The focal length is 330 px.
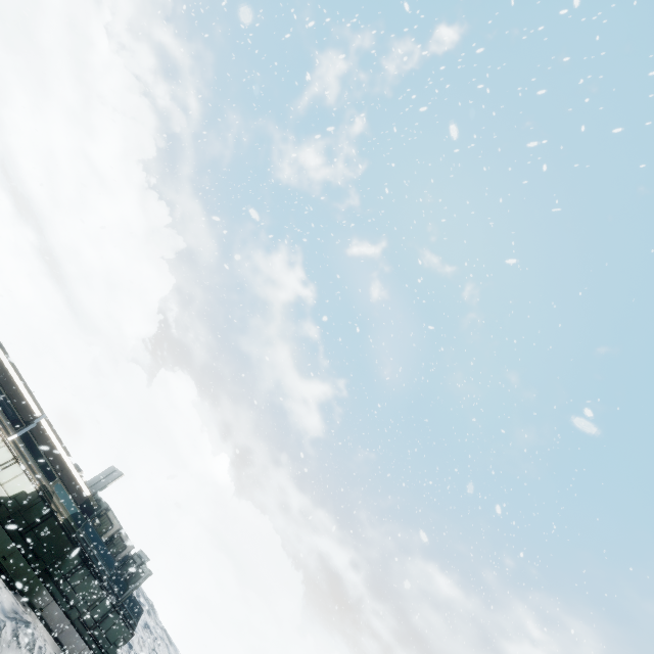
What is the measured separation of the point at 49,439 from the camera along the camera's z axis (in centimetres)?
2053

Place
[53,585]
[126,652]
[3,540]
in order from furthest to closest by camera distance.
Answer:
[126,652]
[53,585]
[3,540]

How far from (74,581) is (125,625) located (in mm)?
4548

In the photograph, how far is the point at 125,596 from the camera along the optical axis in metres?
20.4

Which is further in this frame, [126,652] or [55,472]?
[126,652]

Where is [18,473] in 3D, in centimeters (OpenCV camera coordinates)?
(-1641, 781, 1742)

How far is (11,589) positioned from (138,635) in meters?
23.9

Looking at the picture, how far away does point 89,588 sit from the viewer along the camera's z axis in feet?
62.3

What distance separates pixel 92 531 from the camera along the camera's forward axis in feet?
63.9

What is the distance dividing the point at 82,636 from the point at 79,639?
158 mm

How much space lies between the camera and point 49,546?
59.0 feet

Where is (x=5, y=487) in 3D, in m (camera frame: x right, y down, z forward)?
(-16.74, 8.38, 17.03)

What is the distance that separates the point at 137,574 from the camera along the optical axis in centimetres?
2183

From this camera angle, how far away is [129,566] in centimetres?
2286

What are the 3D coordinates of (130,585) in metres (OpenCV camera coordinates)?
(-12.76, 16.73, 21.20)

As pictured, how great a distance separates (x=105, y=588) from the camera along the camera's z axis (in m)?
19.8

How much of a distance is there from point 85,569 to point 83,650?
4.27m

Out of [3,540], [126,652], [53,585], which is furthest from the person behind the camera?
[126,652]

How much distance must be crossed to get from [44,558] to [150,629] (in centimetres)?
3001

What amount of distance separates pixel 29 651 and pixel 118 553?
7170 millimetres

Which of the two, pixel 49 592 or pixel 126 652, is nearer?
pixel 49 592

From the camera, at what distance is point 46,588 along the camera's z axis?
17.7 m

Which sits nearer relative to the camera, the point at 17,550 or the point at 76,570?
the point at 17,550
